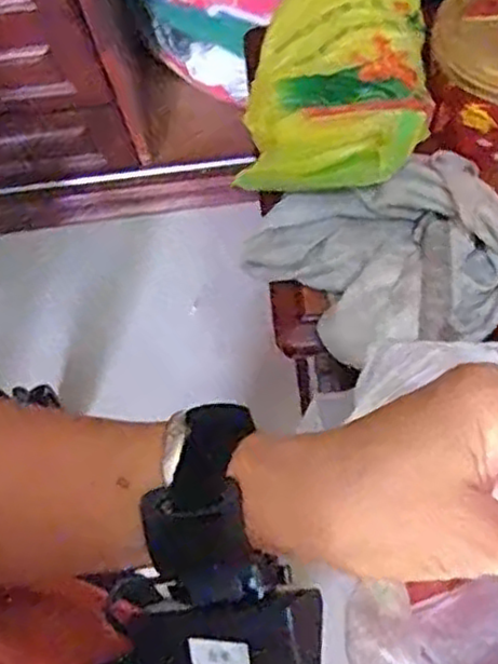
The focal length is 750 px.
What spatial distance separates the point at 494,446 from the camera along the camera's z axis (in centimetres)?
26.0

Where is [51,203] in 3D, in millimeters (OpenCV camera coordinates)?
(-398, -262, 1529)

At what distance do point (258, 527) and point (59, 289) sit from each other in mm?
1436

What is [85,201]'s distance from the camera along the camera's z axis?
1527mm

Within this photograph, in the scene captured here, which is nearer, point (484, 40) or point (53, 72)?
point (484, 40)

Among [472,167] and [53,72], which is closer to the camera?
[472,167]

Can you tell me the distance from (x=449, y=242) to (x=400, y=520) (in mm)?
356

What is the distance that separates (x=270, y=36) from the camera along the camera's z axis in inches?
25.05

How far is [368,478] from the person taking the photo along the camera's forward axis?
0.26 meters

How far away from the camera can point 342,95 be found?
0.57 metres

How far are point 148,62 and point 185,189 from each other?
0.27 m

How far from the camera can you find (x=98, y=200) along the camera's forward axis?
1.53m

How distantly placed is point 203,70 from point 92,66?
0.27 m

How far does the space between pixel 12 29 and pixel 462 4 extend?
87.0 cm

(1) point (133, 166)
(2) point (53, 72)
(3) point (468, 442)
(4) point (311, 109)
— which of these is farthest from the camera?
(1) point (133, 166)

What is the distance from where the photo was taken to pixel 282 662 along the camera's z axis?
0.29 metres

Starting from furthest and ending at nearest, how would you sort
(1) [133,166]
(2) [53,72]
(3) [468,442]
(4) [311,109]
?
(1) [133,166] > (2) [53,72] > (4) [311,109] > (3) [468,442]

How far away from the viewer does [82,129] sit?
4.641 feet

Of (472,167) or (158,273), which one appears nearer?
(472,167)

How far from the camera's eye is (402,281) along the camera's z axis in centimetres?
53.4

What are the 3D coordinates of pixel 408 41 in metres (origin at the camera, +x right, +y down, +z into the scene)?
(0.133, -0.243, 0.597)

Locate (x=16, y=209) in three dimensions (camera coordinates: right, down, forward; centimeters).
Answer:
(-46.7, -24.8, 153.3)

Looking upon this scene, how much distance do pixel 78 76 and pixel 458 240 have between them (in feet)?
3.14
